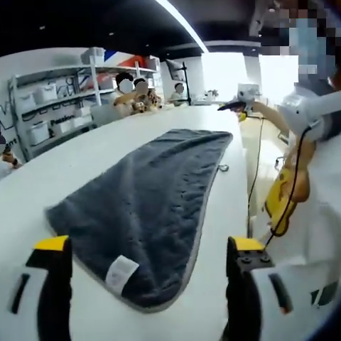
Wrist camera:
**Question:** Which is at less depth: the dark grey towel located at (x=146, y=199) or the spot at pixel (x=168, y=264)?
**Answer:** spot at pixel (x=168, y=264)

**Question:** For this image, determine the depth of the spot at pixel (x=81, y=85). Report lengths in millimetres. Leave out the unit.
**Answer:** 2405

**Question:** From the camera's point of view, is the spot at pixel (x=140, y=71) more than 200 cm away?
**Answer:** yes

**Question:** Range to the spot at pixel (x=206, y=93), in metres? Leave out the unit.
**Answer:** 3.377

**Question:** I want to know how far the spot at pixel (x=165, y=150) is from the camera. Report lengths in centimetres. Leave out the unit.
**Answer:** 49.1

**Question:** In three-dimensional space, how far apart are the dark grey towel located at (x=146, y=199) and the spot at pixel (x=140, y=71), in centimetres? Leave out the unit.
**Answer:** 453.2

